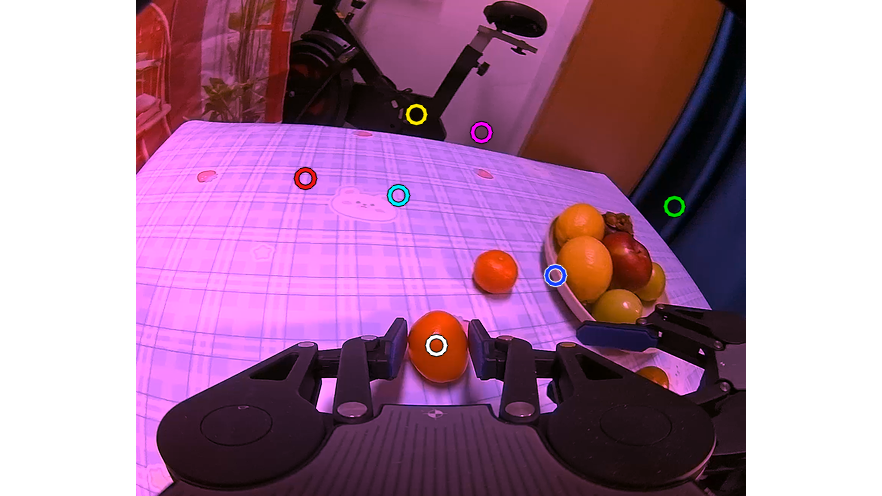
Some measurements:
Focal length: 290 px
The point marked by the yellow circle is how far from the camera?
roughly 974 mm
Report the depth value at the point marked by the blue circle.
roughly 234 mm
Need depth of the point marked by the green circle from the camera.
roughly 523 mm
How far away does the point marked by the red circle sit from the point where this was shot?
roughly 264 mm
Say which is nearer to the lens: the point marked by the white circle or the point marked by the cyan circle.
the point marked by the white circle
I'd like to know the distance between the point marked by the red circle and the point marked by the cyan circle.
roughly 101 mm
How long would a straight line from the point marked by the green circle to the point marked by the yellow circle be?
roughly 912 mm
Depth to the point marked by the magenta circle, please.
roughly 1224 mm
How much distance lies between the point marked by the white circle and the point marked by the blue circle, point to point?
roughly 143 mm
